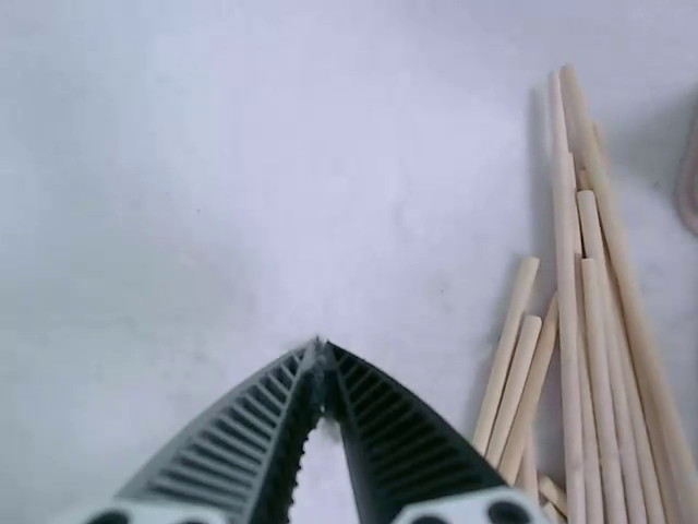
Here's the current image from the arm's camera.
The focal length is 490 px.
**Question:** Tell me the distance from the viewpoint to the surface at (586, 114). A rough figure will do.
**Answer:** 175 mm

**Question:** Not the pixel distance, the real one: how far is the surface at (596, 111) from the surface at (289, 159)? A rough figure will do.
**Answer:** 112 mm

**Question:** What is the distance between the camera and the surface at (141, 27)? A rough figure will do.
**Answer:** 189 mm

**Question:** Distance of the surface at (248, 325) from camera < 320 mm?
**Answer:** yep

**Question:** Looking at this photo, what's the depth of the surface at (358, 241)? A rough figure will do.
**Answer:** 179 mm

**Question:** I want to know how far the surface at (289, 159) is from the camera. A rough figure will do.
**Answer:** 182 mm

